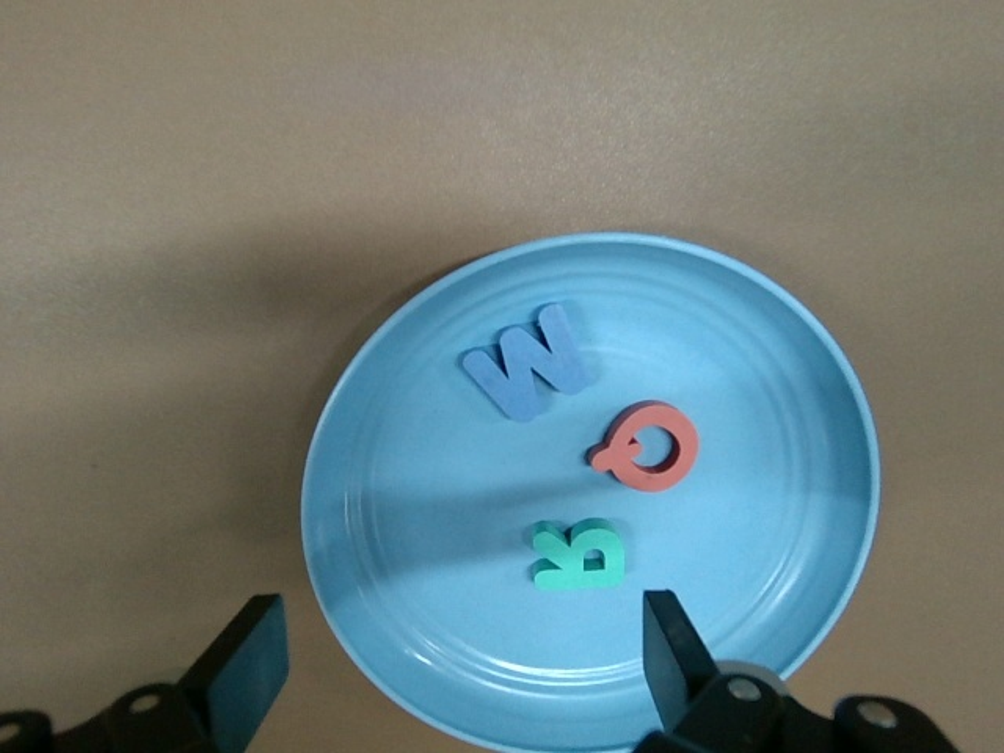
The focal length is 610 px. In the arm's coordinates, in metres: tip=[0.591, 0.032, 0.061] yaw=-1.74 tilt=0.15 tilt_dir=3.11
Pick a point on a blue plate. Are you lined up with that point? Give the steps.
Blue plate: at (427, 487)
Spot straight below the gripper: (470, 498)
Error right in the image ≈ -0.015 m
Error up in the image ≈ 0.006 m
Image right, in the arm's axes = (cos(yaw), sin(yaw)) = (cos(-1.74), sin(-1.74)) = (-0.168, -0.986)
Image up, in the arm's axes = (-sin(yaw), cos(yaw)) = (0.986, -0.168)
Move = error right * image right + error up * image up = -0.015 * (-0.168, -0.986) + 0.006 * (0.986, -0.168) = (0.008, 0.014) m
Goal = tip + move = (0.591, 0.032) + (0.008, 0.014) = (0.599, 0.046) m
Length of the move = sqrt(0.008^2 + 0.014^2) = 0.016 m
Lined up (within 0.02 m)? 0.016 < 0.02, so yes
